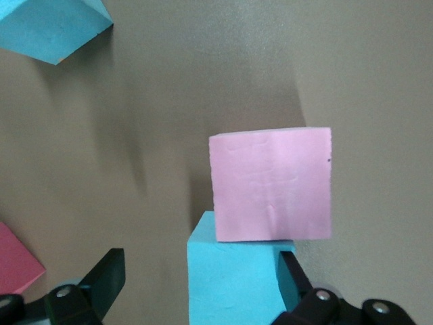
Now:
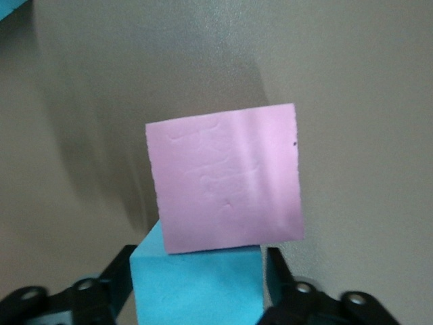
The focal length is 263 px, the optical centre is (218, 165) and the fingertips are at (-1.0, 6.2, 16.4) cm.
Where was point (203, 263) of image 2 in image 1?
[247, 251]
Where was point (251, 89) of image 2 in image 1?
[290, 108]
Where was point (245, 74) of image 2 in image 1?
[285, 95]
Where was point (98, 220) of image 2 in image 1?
[152, 209]
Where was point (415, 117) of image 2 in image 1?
out of view
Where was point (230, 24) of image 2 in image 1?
[275, 52]
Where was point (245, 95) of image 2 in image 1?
[284, 112]
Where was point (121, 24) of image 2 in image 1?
[182, 48]
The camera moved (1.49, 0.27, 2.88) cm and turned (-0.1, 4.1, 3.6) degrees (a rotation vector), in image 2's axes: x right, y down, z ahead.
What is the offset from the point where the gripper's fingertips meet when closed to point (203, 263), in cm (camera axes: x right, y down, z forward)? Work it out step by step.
Match in image 1: (247, 251)
Lens distortion: small
Corrected for the turn = (247, 251) rotated by (0.1, -4.1, -3.6) degrees = (233, 249)
Shift in x = 233 - 203 = 30 px
Pixels from centre = 233 - 218 = 15 px
Depth = (focal length × move right - pixels from centre × move ahead) / shift = (263 × 1.49 - 15 × 2.88) / 30 = (391.87 - 43.2) / 30 = 348.67 / 30 = 11.6 cm
Right of the camera = (x - centre x) × depth / focal length = (203 - 218) × 11.6 / 263 = -0.7 cm
Down from the camera = (y - centre y) × depth / focal length = (263 - 165) × 11.6 / 263 = 4.3 cm
From the fingertips = (right, down, depth) - fingertips = (-0.7, 4.3, 11.6) - (-1.0, 6.2, 16.4) = (0.3, -1.9, -4.8) cm
Between the fingers? no
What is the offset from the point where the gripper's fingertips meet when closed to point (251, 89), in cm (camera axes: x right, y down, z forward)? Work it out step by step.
Match in image 1: (290, 108)
Lens distortion: small
Corrected for the turn = (290, 108) rotated by (0.1, -4.1, -3.6) degrees = (267, 105)
Shift in x = 267 - 251 = 16 px
Pixels from centre = 267 - 218 = 49 px
Depth = (focal length × move right - pixels from centre × move ahead) / shift = (263 × 1.49 - 49 × 2.88) / 16 = (391.87 - 141.12) / 16 = 250.75 / 16 = 15.7 cm
Right of the camera = (x - centre x) × depth / focal length = (251 - 218) × 15.7 / 263 = 2.0 cm
Down from the camera = (y - centre y) × depth / focal length = (89 - 165) × 15.7 / 263 = -4.5 cm
From the fingertips = (right, down, depth) - fingertips = (2.0, -4.5, 15.7) - (-1.0, 6.2, 16.4) = (3.0, -10.7, -0.7) cm
Between the fingers? no
